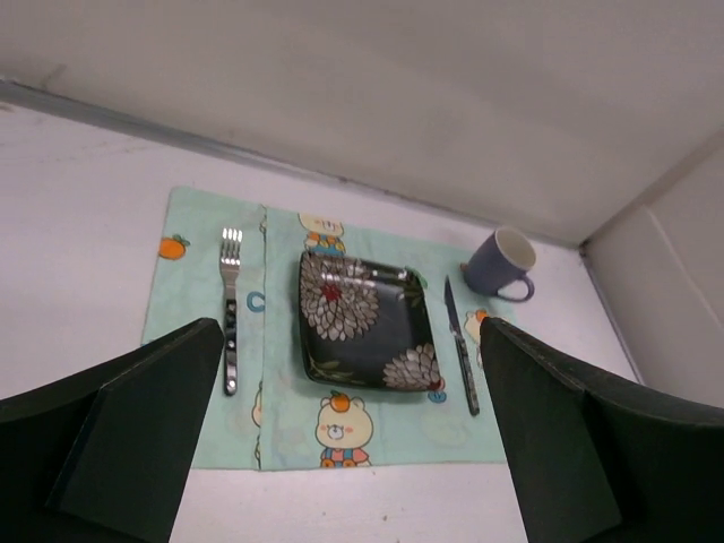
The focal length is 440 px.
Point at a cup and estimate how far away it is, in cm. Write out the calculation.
Pixel: (503, 260)
Edges: (467, 262), (533, 265)
Span in the image = sqrt((533 - 467)^2 + (265 - 262)^2) = 66 px
Real span: about 10.2 cm
Distance from the camera = focal length * real span / span in the image = 440 * 10.2 / 66 = 68.0 cm
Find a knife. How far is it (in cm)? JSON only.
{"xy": [471, 395], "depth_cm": 61.6}
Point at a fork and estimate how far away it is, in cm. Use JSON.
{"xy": [230, 263], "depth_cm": 56.3}
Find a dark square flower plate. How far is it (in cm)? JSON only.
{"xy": [363, 310], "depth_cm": 60.9}
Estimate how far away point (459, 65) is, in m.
0.624
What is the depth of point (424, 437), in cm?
55.1
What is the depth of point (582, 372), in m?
0.094
